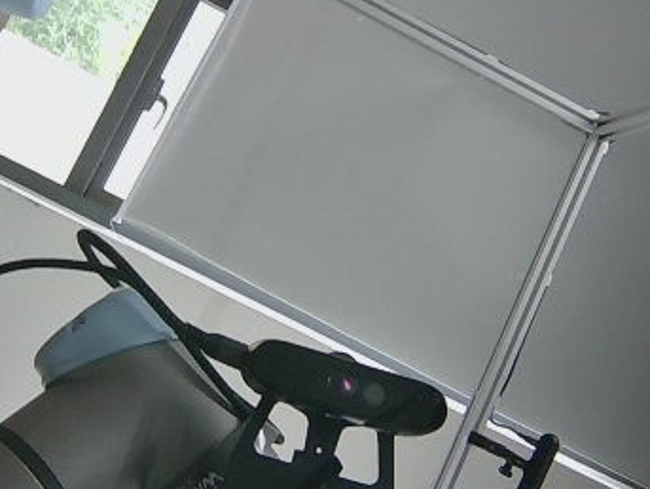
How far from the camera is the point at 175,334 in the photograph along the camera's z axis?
18.70 inches

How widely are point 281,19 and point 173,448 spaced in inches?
92.91

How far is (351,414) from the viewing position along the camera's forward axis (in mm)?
381

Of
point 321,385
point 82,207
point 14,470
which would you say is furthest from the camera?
point 82,207

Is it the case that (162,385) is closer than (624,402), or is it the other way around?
(162,385)

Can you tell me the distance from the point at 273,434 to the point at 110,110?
7.941 ft

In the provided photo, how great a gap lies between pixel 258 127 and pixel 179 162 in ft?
0.853

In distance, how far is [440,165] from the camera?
272.6cm

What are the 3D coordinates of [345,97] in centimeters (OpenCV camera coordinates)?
(6.3, -44.9, 268.6)

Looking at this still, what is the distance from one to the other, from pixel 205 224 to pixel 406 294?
0.636m

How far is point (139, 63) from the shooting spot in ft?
8.986

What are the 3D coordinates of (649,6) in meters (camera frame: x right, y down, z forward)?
(1.076, -0.793, 2.976)

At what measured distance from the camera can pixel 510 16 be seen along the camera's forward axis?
2.878 metres

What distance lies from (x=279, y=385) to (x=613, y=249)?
8.706ft

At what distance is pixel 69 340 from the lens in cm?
46.6

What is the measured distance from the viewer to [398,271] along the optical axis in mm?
2670

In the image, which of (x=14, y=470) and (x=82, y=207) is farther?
(x=82, y=207)

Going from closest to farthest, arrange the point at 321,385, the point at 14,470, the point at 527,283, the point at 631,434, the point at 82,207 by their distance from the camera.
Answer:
the point at 321,385 < the point at 14,470 < the point at 527,283 < the point at 82,207 < the point at 631,434

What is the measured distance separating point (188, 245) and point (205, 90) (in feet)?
1.540

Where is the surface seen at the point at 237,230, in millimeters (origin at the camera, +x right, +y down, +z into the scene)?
(-258, -42, 2588)

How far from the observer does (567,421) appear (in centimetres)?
277.1

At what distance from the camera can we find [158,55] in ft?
9.016

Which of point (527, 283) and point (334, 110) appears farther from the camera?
point (334, 110)
